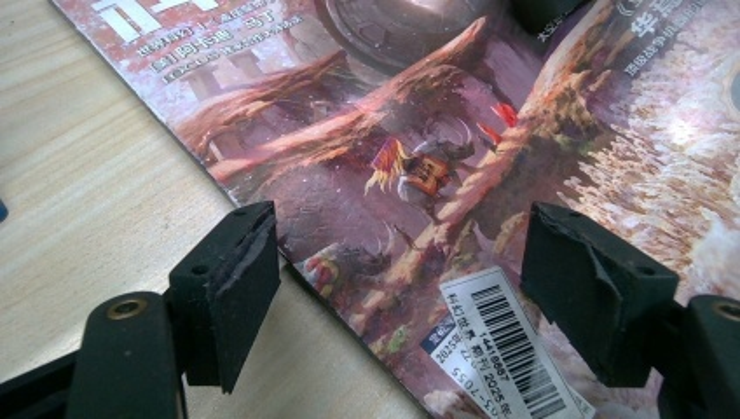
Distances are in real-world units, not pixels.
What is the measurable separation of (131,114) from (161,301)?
9.9cm

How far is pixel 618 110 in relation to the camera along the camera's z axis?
155mm

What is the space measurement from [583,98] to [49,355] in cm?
19.7

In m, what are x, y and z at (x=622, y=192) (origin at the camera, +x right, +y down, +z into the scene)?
(0.087, -0.006, 0.129)

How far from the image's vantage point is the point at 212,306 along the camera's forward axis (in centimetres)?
6.2

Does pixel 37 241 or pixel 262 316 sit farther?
pixel 37 241

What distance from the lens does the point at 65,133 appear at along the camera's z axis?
126 mm

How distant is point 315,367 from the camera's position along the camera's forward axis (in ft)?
0.318

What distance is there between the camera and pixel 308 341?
0.100 metres

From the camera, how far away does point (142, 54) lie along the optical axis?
0.148 meters

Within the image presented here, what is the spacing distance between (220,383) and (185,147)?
3.52 inches

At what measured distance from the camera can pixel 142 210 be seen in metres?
0.114

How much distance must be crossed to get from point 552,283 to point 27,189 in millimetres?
150

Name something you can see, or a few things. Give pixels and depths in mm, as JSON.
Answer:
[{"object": "reddish fantasy cover", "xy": [419, 131], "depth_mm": 139}]

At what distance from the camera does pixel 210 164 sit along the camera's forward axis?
12.5cm

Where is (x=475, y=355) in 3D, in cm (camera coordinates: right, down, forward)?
(2.9, 3.9, 10.2)

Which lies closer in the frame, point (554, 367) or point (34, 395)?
point (34, 395)
